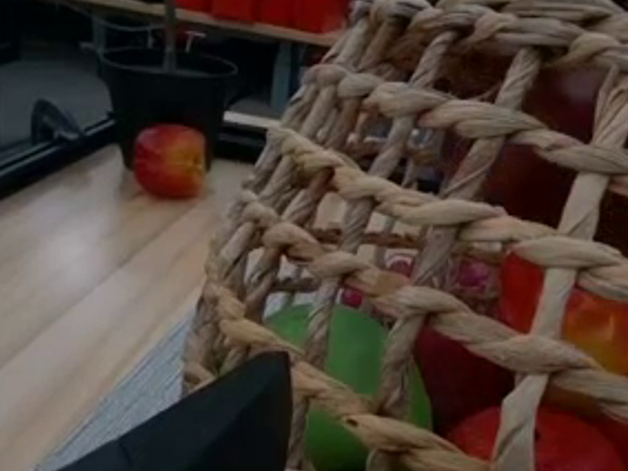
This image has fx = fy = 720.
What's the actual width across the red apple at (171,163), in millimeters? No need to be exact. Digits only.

59

